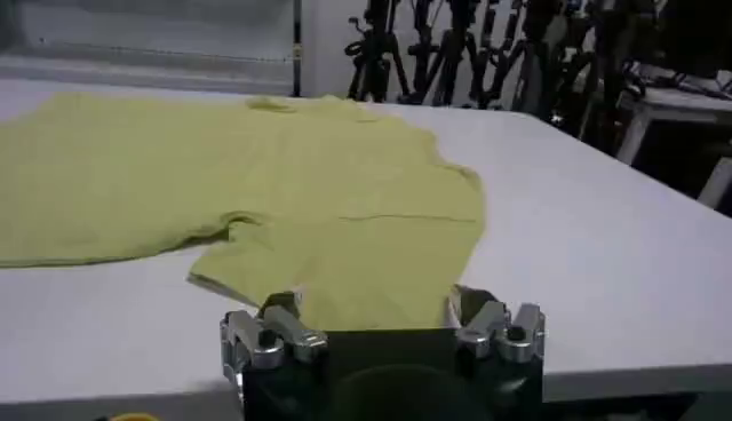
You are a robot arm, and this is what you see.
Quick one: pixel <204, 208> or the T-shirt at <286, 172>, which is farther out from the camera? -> the T-shirt at <286, 172>
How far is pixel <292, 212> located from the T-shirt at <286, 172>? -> 8.8 centimeters
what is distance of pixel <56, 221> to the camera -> 27.4 centimeters
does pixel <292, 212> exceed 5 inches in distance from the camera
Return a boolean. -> true
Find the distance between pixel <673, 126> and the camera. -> 132.6 centimeters
